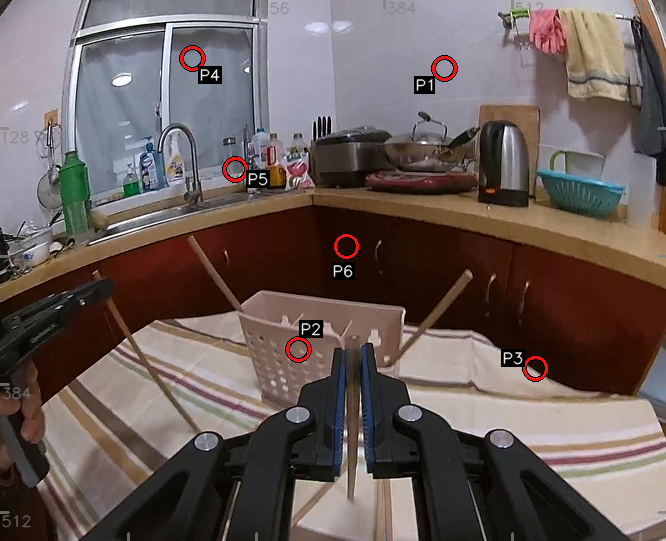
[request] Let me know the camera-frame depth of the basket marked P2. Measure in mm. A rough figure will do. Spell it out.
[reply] two hundred ninety-eight millimetres
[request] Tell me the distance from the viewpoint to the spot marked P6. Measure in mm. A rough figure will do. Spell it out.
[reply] nine hundred sixty-two millimetres
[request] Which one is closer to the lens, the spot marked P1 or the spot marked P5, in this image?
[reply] the spot marked P1
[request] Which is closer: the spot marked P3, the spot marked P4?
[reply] the spot marked P3
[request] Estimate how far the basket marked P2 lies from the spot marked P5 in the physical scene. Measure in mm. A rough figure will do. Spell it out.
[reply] one thousand three hundred sixty-six millimetres
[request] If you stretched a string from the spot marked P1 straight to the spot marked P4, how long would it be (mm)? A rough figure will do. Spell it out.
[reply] one thousand three hundred twelve millimetres
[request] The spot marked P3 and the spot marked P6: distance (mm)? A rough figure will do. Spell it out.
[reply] six hundred seventy-one millimetres
